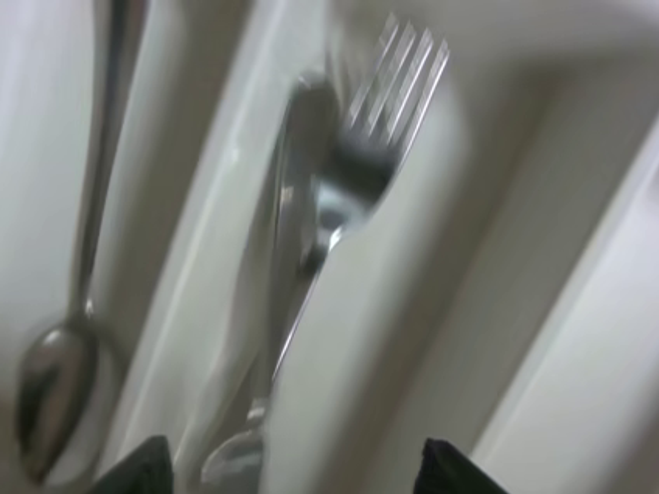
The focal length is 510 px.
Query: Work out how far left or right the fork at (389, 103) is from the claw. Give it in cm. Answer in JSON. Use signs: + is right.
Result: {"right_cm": 3.2}
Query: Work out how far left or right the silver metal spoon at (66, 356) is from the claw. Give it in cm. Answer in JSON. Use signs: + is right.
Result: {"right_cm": -8.8}
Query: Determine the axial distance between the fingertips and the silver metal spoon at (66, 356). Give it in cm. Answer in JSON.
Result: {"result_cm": 9.0}
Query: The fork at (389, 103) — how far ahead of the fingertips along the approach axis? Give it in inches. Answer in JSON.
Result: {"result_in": 4.3}
